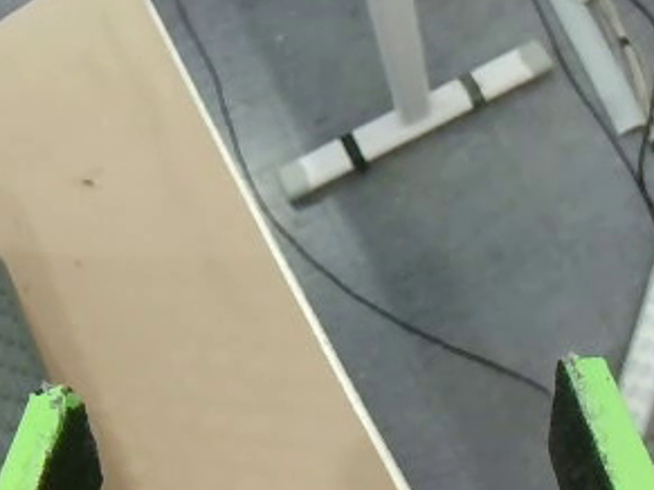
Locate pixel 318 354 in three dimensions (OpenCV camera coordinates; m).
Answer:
(-0.005, 0.055, 0.413)

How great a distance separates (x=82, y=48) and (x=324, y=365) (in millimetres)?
266

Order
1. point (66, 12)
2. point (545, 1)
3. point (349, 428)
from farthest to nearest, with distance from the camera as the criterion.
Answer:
point (545, 1), point (66, 12), point (349, 428)

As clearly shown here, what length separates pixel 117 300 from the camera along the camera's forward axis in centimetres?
44.3

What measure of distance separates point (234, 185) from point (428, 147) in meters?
1.031

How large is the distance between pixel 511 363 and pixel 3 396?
1041 millimetres

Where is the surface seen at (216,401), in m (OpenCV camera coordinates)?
(-0.057, 0.081, 0.414)

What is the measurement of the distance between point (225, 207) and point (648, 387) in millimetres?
972

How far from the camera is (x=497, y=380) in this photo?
1285 mm

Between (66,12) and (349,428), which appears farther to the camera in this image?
(66,12)

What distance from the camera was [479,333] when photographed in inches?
51.85

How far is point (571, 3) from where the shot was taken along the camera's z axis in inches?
58.81

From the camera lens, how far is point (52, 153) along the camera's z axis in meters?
0.484

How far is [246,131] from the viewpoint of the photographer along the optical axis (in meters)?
1.494

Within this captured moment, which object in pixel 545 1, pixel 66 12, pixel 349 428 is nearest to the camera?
pixel 349 428

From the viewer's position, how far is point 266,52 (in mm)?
1552

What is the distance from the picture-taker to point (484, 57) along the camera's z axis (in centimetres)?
148.4

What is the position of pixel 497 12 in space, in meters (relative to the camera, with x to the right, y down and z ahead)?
(0.331, -0.450, 1.514)

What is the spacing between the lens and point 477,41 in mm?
1499

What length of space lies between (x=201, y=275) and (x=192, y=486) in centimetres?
11.4

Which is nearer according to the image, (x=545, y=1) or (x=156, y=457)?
(x=156, y=457)

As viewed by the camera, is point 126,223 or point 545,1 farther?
point 545,1

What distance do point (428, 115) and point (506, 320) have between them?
1.259 feet
